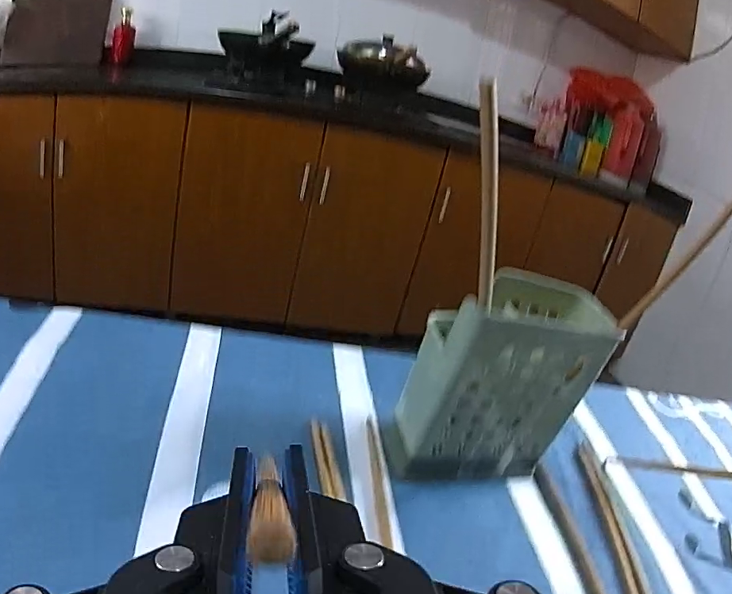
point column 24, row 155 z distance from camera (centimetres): 109.7
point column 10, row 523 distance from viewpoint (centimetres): 19.6
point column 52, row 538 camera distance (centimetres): 20.1
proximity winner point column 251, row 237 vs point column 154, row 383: point column 154, row 383
